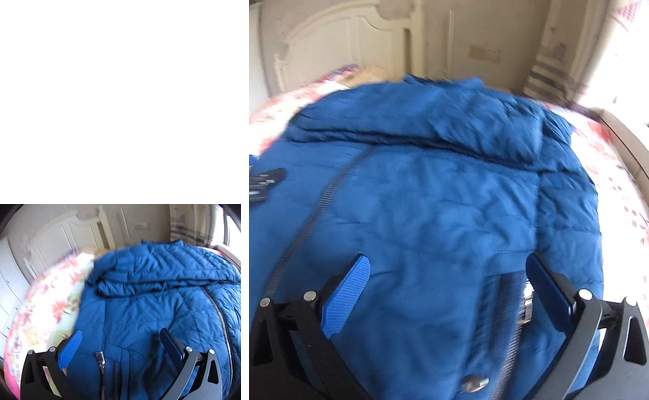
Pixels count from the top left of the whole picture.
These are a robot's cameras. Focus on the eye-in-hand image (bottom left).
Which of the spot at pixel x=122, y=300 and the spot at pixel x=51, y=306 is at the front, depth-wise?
spot at pixel x=122, y=300
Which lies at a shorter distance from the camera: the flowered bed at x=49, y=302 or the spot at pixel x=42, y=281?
flowered bed at x=49, y=302
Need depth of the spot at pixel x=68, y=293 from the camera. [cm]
24.9
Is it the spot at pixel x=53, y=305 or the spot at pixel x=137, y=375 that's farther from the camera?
spot at pixel x=53, y=305
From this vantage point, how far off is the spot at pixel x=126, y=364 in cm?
9.4
